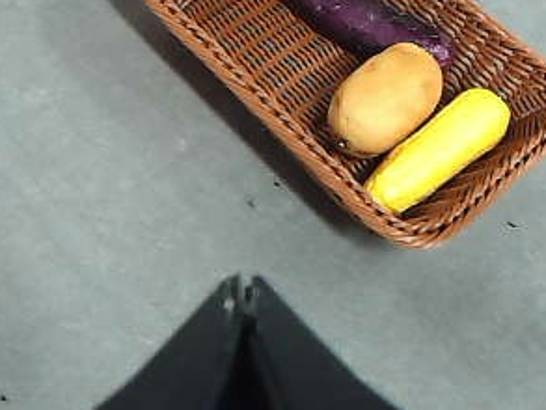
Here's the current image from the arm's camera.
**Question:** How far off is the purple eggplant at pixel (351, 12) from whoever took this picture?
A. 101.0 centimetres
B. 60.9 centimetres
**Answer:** B

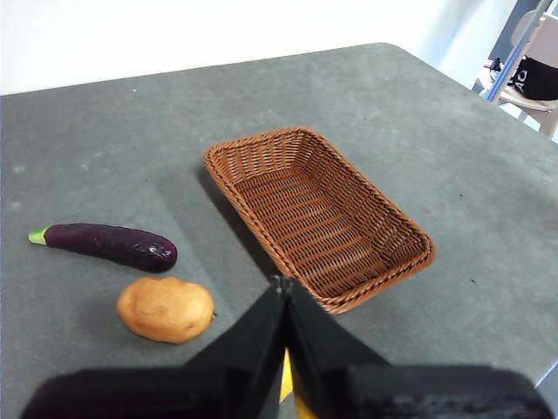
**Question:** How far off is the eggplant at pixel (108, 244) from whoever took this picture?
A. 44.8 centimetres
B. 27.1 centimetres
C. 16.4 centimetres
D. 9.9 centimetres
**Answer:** A

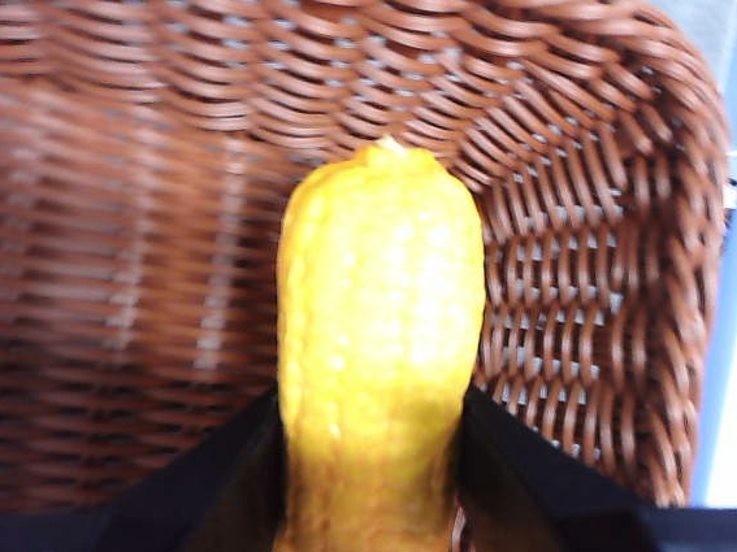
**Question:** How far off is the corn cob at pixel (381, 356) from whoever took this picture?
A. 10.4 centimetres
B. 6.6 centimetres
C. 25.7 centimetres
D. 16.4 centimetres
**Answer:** A

